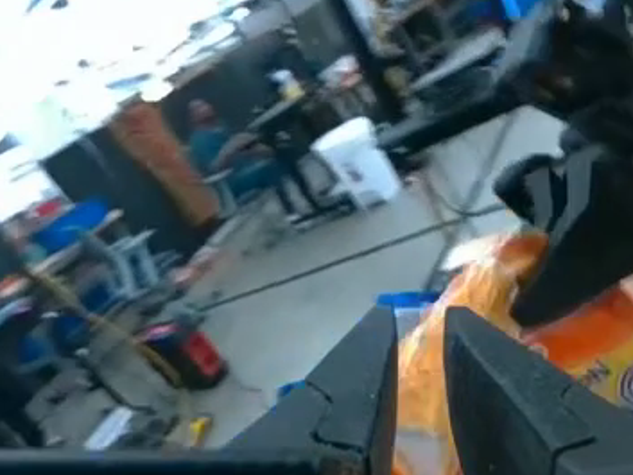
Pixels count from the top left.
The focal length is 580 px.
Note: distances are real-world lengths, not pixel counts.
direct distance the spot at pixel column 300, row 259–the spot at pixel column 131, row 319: 1285 millimetres
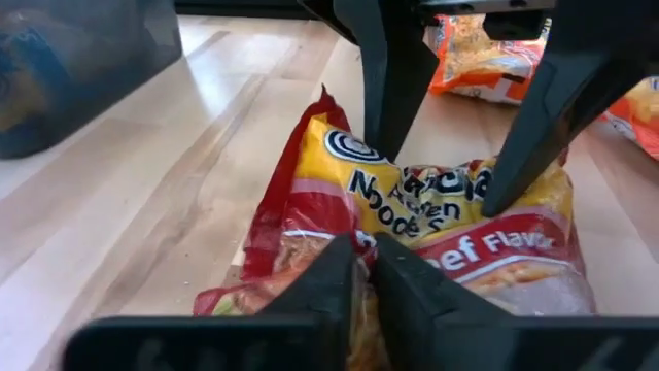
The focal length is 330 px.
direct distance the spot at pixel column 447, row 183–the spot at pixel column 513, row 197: 22 millimetres
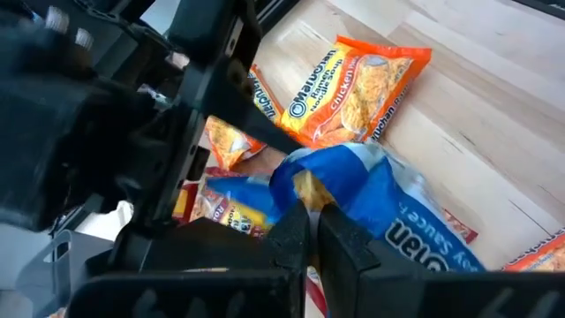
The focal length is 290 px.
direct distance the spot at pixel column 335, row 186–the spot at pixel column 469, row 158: 210 millimetres
